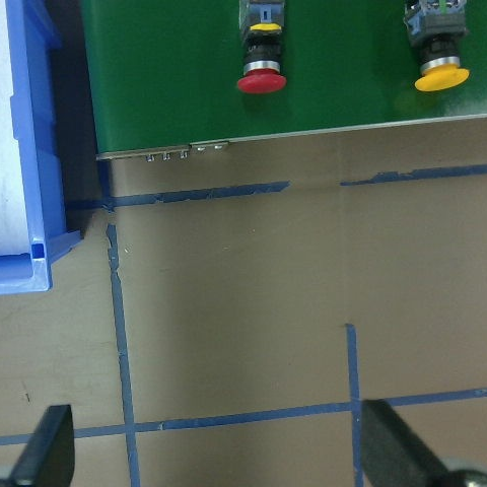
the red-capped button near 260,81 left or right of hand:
right
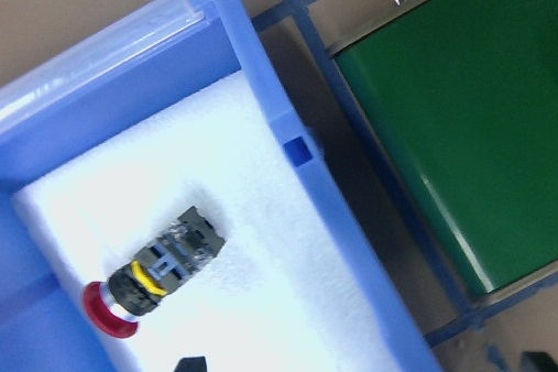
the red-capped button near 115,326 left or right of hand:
left
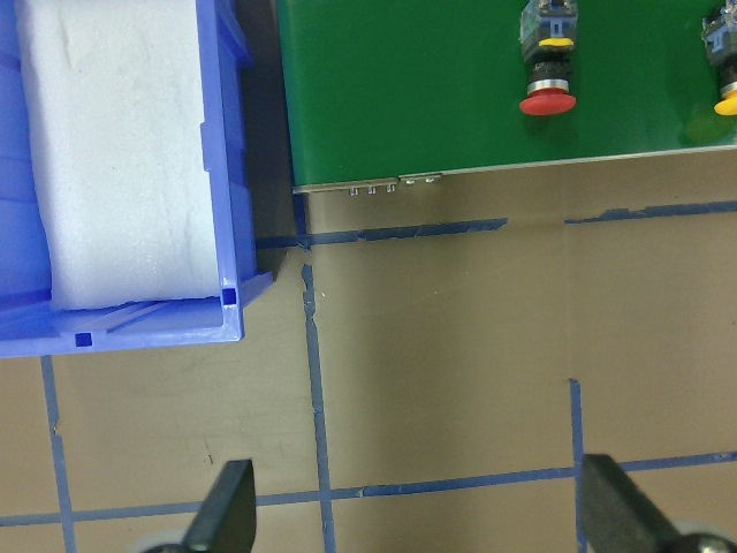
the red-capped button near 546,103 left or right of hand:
right
